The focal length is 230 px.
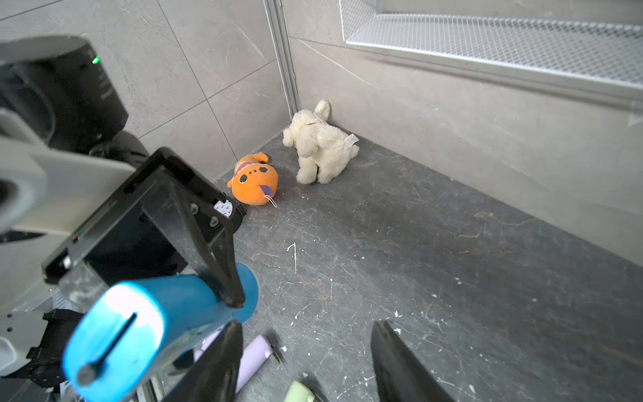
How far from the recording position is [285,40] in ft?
2.284

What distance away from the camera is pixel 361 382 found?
1.136 feet

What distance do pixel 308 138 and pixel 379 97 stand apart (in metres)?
0.211

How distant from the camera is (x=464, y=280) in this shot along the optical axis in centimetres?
40.4

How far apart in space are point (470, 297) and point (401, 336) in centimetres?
13.5

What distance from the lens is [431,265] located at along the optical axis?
429mm

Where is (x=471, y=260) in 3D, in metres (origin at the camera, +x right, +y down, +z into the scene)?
(0.304, 0.103, 0.422)

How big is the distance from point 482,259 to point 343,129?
1.657 feet

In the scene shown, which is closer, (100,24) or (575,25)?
(575,25)

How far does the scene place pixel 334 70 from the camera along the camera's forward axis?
0.631 metres

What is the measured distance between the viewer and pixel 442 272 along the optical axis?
418 mm

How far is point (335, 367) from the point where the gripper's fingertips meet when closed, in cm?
33.7

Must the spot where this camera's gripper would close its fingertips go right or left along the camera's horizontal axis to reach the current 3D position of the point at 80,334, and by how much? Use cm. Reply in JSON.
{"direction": "left", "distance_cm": 8.8}

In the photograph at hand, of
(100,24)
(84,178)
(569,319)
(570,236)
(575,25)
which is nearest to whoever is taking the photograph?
(84,178)

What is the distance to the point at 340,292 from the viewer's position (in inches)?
16.95

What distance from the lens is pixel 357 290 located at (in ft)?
1.397

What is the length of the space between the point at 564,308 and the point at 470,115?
337 millimetres

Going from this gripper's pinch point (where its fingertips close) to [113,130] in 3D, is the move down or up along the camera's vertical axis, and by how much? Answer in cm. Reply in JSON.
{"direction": "up", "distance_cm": 10.4}

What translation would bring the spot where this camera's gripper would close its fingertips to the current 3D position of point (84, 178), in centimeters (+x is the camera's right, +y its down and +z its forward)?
(-12.9, -6.3, 3.3)

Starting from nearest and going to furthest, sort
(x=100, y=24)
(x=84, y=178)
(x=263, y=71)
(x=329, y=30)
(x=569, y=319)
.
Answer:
(x=84, y=178) < (x=569, y=319) < (x=100, y=24) < (x=329, y=30) < (x=263, y=71)

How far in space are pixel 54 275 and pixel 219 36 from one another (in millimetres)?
652

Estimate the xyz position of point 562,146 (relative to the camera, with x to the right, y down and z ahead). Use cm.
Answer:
(40.9, -8.3, 36.4)

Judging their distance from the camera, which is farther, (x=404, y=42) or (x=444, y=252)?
(x=444, y=252)

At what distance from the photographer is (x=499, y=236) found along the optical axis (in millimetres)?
438

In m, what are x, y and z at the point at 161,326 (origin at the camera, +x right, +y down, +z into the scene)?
(-0.057, 0.045, 0.087)

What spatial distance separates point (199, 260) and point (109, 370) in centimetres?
5.2

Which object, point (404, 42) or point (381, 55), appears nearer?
point (404, 42)
